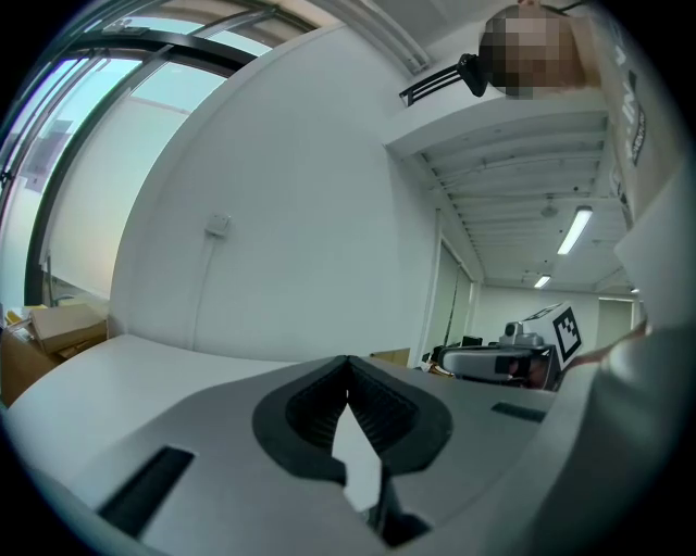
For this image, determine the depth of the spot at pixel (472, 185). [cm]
142.8

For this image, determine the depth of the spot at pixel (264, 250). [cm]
66.4

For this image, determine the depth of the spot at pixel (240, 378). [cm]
41.2

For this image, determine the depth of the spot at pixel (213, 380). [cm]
34.7

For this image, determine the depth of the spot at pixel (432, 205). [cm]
168.4

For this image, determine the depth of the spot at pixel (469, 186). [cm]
147.0

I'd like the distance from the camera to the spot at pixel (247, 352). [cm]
61.7

